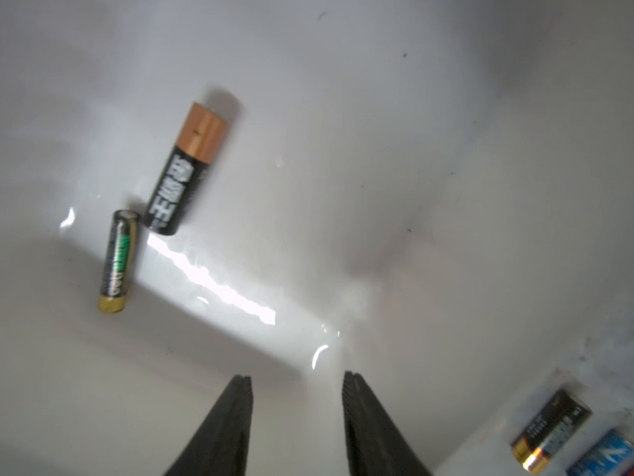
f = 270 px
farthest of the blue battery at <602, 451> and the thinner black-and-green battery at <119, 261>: The blue battery
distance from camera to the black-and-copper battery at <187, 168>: 0.104 metres
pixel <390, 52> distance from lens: 0.102 metres
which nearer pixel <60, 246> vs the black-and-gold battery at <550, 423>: Pixel <60, 246>
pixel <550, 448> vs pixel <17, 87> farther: Pixel <550, 448>
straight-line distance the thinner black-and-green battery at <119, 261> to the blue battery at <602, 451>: 0.300 metres
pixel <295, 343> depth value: 0.139 metres
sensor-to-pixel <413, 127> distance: 0.111 metres
